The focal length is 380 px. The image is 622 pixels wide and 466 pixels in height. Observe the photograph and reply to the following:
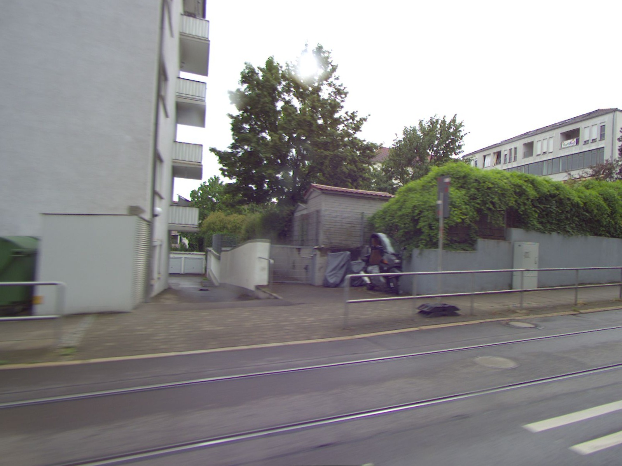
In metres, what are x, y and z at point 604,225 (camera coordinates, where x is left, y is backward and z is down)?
(-11.16, -13.87, -0.28)

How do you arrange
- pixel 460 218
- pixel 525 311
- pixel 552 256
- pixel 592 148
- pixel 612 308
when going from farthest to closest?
pixel 592 148 > pixel 552 256 > pixel 460 218 > pixel 612 308 > pixel 525 311

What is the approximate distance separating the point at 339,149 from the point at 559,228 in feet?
33.5

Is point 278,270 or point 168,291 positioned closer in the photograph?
point 168,291

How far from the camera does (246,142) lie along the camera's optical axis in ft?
65.6

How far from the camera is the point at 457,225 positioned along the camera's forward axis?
36.6ft

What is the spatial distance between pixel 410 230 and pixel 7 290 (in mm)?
9732

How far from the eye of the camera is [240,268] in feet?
51.3

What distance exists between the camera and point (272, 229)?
18.3 meters

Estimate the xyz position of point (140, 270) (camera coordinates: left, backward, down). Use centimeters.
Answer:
(426, -988, 91)

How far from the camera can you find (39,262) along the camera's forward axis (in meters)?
7.34

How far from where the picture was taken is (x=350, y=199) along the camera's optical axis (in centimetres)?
1422

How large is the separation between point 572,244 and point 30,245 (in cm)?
1567

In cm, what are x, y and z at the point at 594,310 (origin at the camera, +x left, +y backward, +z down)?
(-641, -824, 168)

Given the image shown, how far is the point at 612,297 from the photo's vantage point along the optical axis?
9.36m

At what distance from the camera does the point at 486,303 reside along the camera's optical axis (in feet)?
28.9

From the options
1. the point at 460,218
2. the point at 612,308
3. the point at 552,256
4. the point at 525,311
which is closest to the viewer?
the point at 525,311

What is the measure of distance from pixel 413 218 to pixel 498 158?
2208 inches

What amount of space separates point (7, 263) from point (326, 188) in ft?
30.2

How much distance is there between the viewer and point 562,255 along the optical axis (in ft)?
41.9

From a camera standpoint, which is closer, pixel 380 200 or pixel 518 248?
pixel 518 248

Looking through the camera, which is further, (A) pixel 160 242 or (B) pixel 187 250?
(B) pixel 187 250

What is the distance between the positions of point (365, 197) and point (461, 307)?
7073 millimetres
